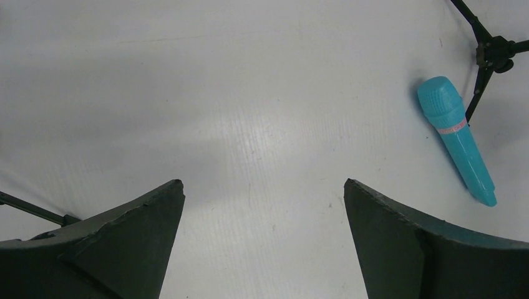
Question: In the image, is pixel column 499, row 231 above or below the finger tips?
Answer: In the image, pixel column 499, row 231 is below the finger tips.

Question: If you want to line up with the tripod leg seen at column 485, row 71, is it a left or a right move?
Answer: I'd say right.

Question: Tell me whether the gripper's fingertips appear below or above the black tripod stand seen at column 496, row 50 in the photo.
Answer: In the photo, the gripper's fingertips are below the black tripod stand seen at column 496, row 50.

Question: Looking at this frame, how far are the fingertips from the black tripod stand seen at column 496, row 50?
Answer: approx 0.410 metres

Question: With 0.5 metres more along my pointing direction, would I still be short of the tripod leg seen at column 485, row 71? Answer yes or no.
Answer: No.

